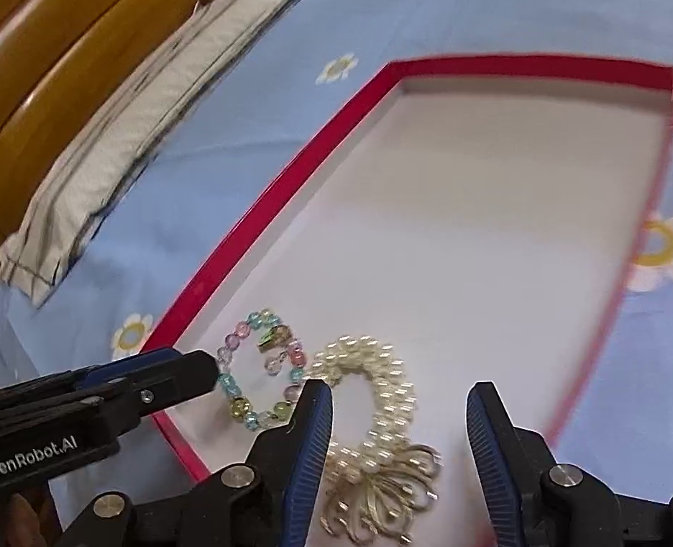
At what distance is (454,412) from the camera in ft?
0.522

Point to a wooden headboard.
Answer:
(46, 22)

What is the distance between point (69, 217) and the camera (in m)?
0.510

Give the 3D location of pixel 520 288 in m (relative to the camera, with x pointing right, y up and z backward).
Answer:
(0.077, -0.006, -0.174)

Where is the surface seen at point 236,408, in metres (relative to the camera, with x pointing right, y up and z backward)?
(-0.052, -0.068, -0.213)

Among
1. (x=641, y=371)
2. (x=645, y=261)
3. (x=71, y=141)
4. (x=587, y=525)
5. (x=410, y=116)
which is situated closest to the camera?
(x=587, y=525)

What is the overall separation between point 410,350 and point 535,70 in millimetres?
190

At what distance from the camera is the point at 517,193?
20.5 centimetres

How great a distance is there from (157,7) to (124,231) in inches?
29.00

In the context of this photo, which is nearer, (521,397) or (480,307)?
(521,397)

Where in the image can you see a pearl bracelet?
(382,395)

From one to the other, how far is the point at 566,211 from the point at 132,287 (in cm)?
33.8

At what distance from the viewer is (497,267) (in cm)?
18.7

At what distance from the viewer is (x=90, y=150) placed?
1.808 ft

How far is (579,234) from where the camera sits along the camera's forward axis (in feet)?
0.568

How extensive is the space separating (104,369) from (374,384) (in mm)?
126

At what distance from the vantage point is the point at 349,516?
0.152 metres

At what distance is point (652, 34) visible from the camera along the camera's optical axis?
0.213 m

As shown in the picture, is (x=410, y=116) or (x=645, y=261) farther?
(x=410, y=116)
